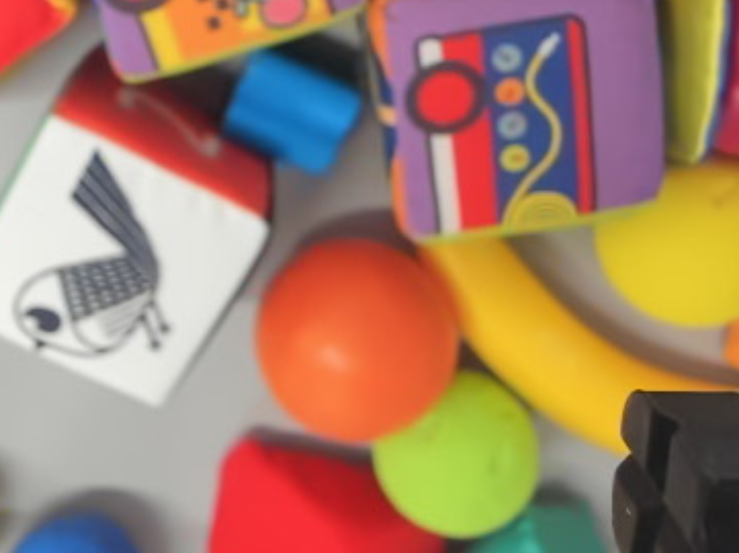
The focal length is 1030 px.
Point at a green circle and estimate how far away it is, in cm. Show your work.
Location: (459, 472)
Endpoints: (404, 515), (526, 411)
Apparent span = √((526 − 404)² + (515 − 411)²) = 160 px
Physical span ≈ 6.0 cm
Distance from the camera = focal length × physical span / apparent span = 1030 × 6.0 / 160 = 38.6 cm
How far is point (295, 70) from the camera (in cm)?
35.3
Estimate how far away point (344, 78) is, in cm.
37.6
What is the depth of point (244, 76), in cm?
38.5
